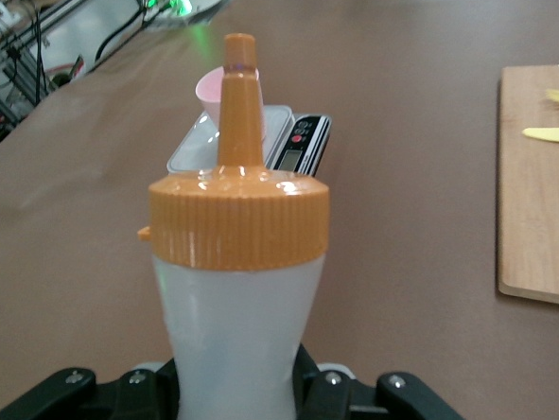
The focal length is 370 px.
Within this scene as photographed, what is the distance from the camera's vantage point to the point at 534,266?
1.019 feet

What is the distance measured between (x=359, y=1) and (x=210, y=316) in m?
0.825

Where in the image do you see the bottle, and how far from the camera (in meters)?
[239, 307], 0.086 meters

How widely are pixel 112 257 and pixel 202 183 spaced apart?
0.424 meters

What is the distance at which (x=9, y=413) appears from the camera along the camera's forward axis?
8.9cm

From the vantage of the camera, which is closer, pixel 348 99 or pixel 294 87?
pixel 348 99

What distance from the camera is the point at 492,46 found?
0.549 meters

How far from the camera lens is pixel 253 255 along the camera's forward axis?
8.2cm

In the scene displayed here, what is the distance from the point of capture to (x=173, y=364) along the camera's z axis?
4.82 inches

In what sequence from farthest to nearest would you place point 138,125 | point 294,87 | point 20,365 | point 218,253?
point 138,125
point 294,87
point 20,365
point 218,253

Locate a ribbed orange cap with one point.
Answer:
[237,218]

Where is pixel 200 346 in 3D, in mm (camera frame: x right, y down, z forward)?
(-20, 34, 91)

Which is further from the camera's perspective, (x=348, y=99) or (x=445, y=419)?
(x=348, y=99)

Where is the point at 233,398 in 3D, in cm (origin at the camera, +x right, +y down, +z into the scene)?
(-1.2, 5.0, 9.6)

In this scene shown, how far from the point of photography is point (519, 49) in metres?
0.528

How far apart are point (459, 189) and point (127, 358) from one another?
1.278 ft

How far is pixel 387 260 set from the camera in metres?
0.364

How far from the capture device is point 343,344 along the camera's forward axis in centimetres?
32.1

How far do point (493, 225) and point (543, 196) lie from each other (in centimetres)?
5.2
